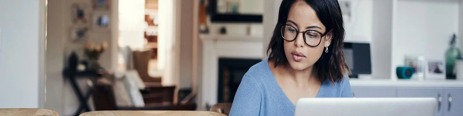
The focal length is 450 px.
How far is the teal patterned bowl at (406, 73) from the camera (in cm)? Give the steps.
Edge pixels: (395, 72), (415, 72)
Physical span: about 13.4 cm
Span in the image = 415 - 395 = 20 px
Depth = focal length * physical span / span in the image = 450 * 13.4 / 20 = 301.5 cm
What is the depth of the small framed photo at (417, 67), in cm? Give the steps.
Edge pixels: (414, 55), (414, 79)
Physical span: about 18.1 cm
Span in the image = 79 - 55 = 24 px
Depth = focal length * physical span / span in the image = 450 * 18.1 / 24 = 339.4 cm
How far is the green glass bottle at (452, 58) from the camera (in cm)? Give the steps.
Edge pixels: (453, 33), (453, 79)
Physical span: about 34.4 cm
Span in the image = 79 - 33 = 46 px
Depth = focal length * physical span / span in the image = 450 * 34.4 / 46 = 336.5 cm
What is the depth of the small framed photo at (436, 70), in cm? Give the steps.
Edge pixels: (425, 69), (445, 69)
Physical span: about 14.2 cm
Span in the image = 445 - 425 = 20 px
Depth = focal length * physical span / span in the image = 450 * 14.2 / 20 = 319.5 cm
